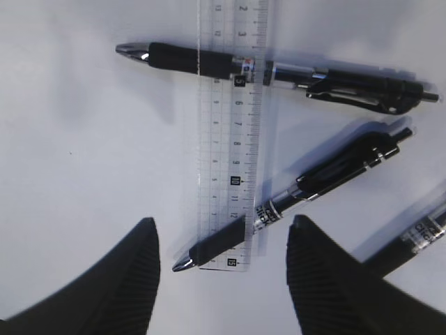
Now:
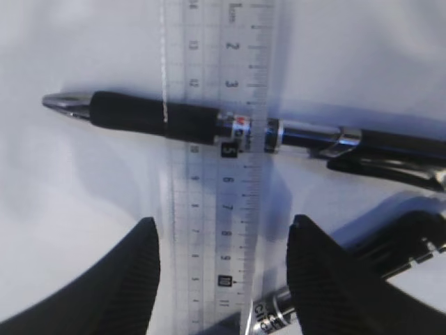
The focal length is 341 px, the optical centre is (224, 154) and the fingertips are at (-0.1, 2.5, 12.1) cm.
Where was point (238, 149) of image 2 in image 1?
[246, 80]
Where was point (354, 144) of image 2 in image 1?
[322, 78]
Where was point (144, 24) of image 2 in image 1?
out of view
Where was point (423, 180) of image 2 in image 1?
[372, 105]
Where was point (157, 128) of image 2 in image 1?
[192, 68]
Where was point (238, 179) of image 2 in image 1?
[246, 102]
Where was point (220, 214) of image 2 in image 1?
[232, 129]
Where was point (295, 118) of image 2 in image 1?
[284, 63]
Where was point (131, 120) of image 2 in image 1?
[176, 60]
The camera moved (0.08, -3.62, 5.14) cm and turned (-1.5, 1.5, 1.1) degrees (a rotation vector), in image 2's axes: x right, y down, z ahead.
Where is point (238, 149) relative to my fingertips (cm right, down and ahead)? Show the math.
Match in image 1: (246, 80)
Lens distortion: small
Corrected for the turn = (246, 80) rotated by (1.5, -1.5, -1.1) degrees = (236, 70)
Shift in y = 70 - 149 = -79 px
Pixels from centre = 70 - 154 = -84 px
Depth = (focal length * move down - pixels from centre * move ahead) / shift = (341 * (-3.62) - (-84) * 5.14) / (-79) = (-1234.42 - (-431.76)) / (-79) = -802.66 / (-79) = 10.2 cm
Right of the camera = (x - centre x) * depth / focal length = (238 - 224) * 10.2 / 341 = 0.4 cm
Down from the camera = (y - centre y) * depth / focal length = (149 - 154) * 10.2 / 341 = -0.1 cm
Offset = (right, down, depth) - fingertips = (0.4, -0.1, 10.2) - (-0.1, 2.5, 12.1) = (0.5, -2.6, -1.9) cm
Between the fingers? no
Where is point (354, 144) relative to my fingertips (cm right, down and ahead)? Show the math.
Match in image 1: (322, 78)
Lens distortion: small
Corrected for the turn = (322, 78) rotated by (1.5, -1.5, -1.1) degrees = (311, 67)
Shift in y = 67 - 144 = -77 px
Pixels from centre = 67 - 154 = -87 px
Depth = (focal length * move down - pixels from centre * move ahead) / shift = (341 * (-3.62) - (-87) * 5.14) / (-77) = (-1234.42 - (-447.18)) / (-77) = -787.24 / (-77) = 10.2 cm
Right of the camera = (x - centre x) * depth / focal length = (354 - 224) * 10.2 / 341 = 3.9 cm
Down from the camera = (y - centre y) * depth / focal length = (144 - 154) * 10.2 / 341 = -0.3 cm
Offset = (right, down, depth) - fingertips = (3.9, -0.3, 10.2) - (-0.1, 2.5, 12.1) = (4.0, -2.8, -1.9) cm
Between the fingers? no
